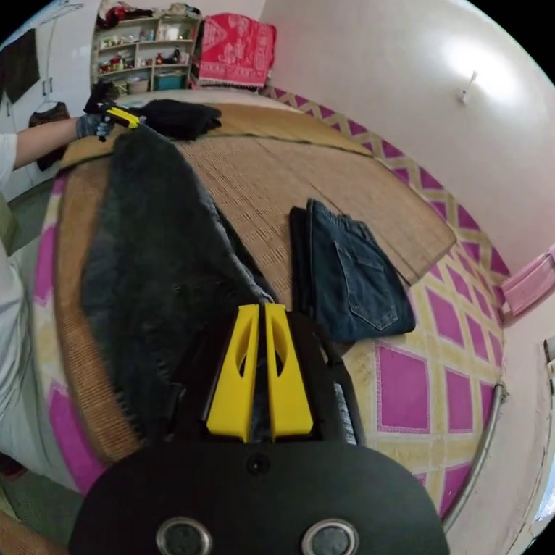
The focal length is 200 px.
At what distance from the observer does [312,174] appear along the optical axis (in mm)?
801

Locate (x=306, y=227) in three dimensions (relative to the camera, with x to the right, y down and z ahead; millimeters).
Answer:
(69, -118, 474)

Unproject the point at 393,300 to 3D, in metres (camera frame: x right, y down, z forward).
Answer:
(0.265, 0.045, 0.424)

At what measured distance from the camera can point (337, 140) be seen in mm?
1395

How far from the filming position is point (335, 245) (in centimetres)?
42.8

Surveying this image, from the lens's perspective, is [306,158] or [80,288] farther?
[306,158]

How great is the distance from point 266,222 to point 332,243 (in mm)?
173

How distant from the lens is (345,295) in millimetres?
371

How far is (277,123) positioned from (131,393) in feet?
5.16

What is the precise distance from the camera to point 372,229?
0.68 metres

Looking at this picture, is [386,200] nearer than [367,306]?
No

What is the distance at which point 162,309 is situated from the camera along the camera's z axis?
0.960ft

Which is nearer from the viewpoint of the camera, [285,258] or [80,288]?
[80,288]

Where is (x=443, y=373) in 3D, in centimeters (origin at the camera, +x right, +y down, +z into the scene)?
(45.4, 23.5, 40.7)

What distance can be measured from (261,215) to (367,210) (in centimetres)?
48.3

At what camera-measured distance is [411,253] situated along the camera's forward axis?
700 millimetres

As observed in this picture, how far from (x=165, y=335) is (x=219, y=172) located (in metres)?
0.53

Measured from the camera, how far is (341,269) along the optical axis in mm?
402

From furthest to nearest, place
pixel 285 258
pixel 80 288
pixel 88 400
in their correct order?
pixel 285 258
pixel 80 288
pixel 88 400

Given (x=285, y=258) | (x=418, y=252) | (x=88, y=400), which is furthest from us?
(x=418, y=252)

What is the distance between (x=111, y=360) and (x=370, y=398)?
17.58 inches

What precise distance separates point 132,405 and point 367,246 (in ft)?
1.93

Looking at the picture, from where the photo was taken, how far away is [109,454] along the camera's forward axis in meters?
0.14
